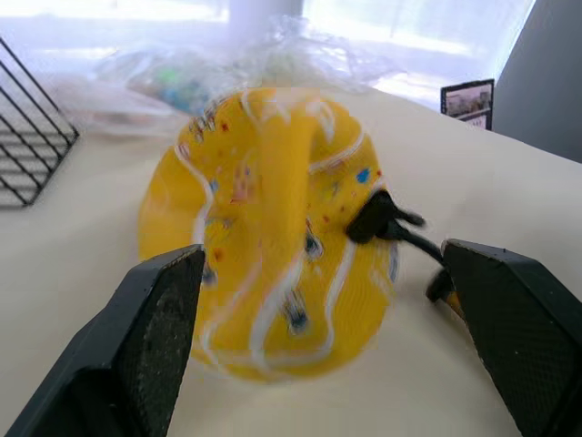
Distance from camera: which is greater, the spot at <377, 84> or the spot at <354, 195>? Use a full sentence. Of the spot at <377, 84> and the spot at <354, 195>, the more remote from the camera is the spot at <377, 84>.
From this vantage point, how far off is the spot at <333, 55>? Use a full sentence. From the lens, the spot at <333, 55> is about 28.7 inches away.
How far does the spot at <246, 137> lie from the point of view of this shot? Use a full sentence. The spot at <246, 137> sits 6.8 inches from the camera.
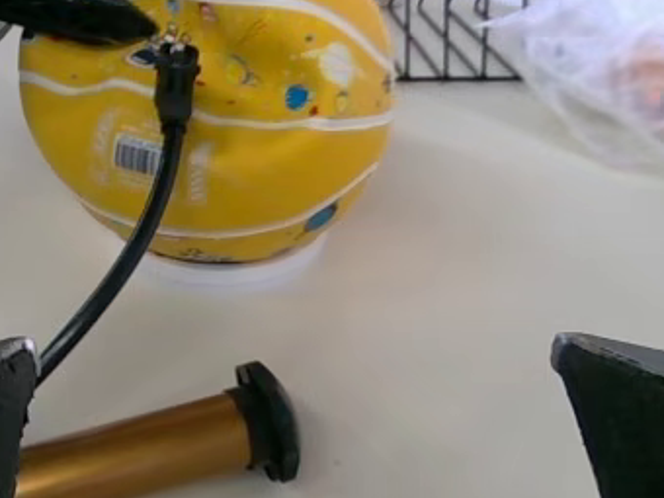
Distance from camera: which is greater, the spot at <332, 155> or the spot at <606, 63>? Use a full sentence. Of the spot at <332, 155> and the spot at <606, 63>, the more remote from the camera is the spot at <606, 63>.
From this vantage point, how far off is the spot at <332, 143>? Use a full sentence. From the lens, the spot at <332, 143> is about 12.6 inches away.
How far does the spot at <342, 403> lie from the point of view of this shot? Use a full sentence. The spot at <342, 403> sits 12.3 inches from the camera.
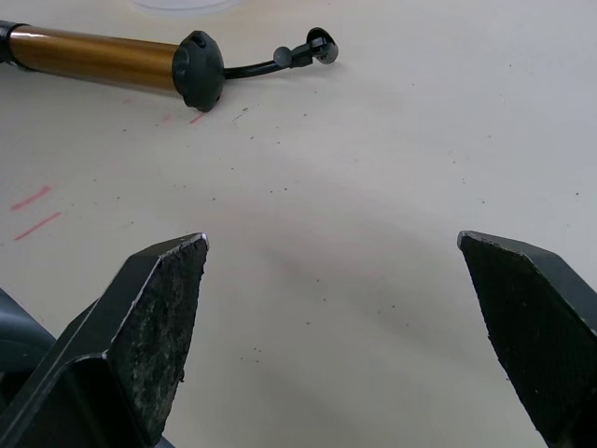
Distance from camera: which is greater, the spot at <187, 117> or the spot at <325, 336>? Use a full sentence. Of the spot at <187, 117> and the spot at <325, 336>, the more remote from the camera is the spot at <187, 117>.
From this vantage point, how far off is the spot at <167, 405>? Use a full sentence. From the lens, the spot at <167, 405> is about 2.8 inches away.
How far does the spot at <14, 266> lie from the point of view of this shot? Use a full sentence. The spot at <14, 266> sits 6.3 inches from the camera.
